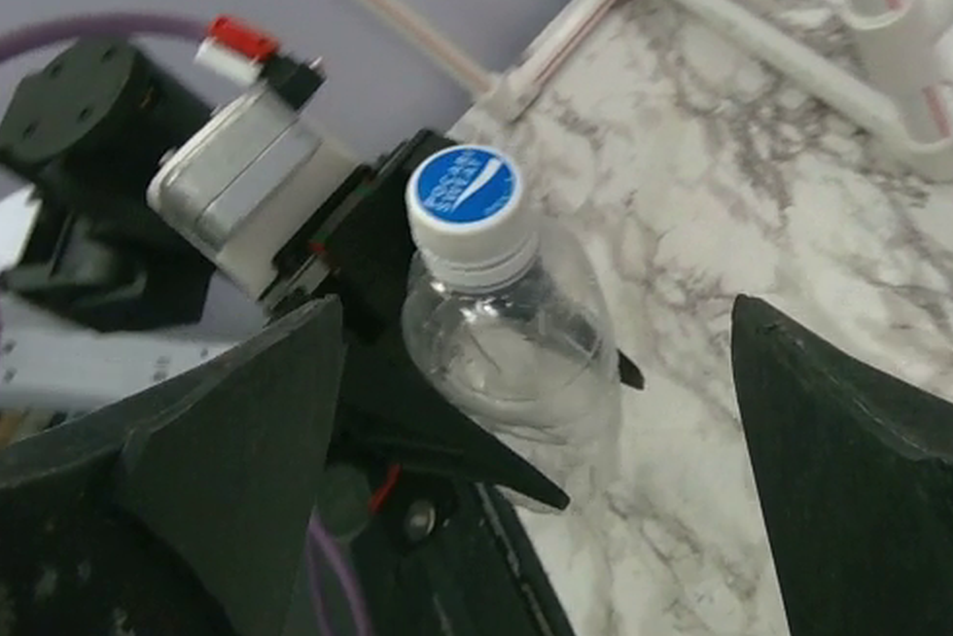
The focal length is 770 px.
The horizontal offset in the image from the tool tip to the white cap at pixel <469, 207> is 0.7 in to the left.
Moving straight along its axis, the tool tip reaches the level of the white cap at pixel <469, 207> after 1.5 in.
